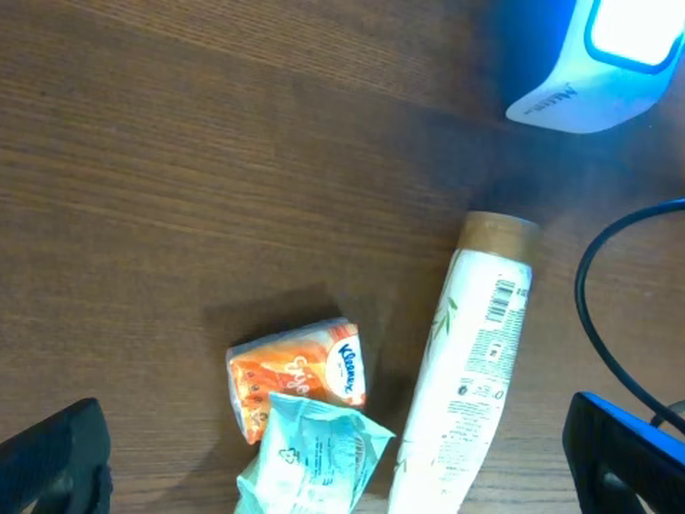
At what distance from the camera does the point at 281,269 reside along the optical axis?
0.916 ft

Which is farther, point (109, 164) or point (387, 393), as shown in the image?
point (387, 393)

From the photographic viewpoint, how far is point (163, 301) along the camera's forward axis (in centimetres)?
25.7

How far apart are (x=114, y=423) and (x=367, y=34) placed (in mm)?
274

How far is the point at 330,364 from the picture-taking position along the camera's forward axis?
0.858 feet

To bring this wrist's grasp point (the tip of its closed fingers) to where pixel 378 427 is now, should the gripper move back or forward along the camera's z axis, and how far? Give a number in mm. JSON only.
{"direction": "forward", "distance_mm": 178}

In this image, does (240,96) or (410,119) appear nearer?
(240,96)

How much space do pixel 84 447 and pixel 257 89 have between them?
0.749ft

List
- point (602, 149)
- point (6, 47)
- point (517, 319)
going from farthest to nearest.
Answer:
point (602, 149) → point (517, 319) → point (6, 47)

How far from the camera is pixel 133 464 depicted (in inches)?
10.01

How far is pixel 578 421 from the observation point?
0.091 metres

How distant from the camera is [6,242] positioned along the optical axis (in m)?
0.231

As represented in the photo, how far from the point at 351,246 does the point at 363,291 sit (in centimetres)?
3.0

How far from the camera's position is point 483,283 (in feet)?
0.903

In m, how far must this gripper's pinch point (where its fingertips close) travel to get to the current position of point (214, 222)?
0.192

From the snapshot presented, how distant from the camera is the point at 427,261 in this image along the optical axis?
313 mm

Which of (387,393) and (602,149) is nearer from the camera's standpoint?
(387,393)

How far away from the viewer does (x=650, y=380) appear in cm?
38.9

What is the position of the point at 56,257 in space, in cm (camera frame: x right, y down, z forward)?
(-14.9, 0.0, 23.8)

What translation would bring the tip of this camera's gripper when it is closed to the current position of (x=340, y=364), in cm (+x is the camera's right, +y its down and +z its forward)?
(0.0, 2.7, 16.9)

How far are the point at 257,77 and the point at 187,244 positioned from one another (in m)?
0.106

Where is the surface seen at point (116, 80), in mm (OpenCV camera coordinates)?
(-121, -94, 245)

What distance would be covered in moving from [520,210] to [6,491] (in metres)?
0.332

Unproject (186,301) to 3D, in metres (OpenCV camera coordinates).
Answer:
(-0.088, 0.025, 0.261)

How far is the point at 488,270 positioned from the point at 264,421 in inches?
6.12

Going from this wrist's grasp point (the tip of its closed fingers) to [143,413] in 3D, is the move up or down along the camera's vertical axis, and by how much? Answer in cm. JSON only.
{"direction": "down", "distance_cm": 5.3}

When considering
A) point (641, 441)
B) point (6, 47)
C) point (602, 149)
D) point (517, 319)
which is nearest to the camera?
point (641, 441)
